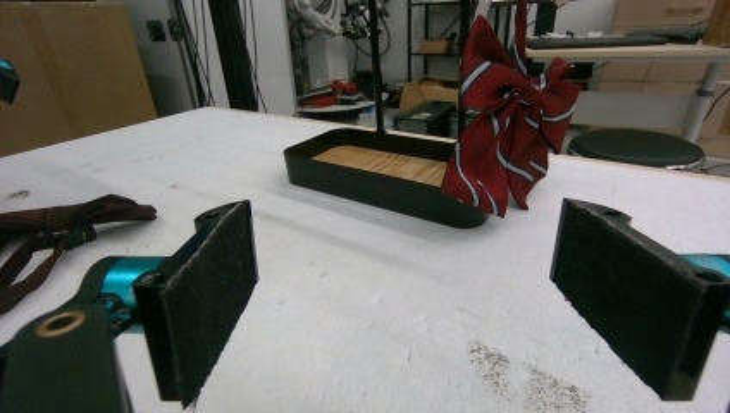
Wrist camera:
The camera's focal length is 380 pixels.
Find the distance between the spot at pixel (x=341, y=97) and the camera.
286.8 centimeters
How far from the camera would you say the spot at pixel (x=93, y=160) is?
45.9 centimeters
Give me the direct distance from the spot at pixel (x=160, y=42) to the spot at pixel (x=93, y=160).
199.0 centimeters
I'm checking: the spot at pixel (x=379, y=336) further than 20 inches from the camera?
nope
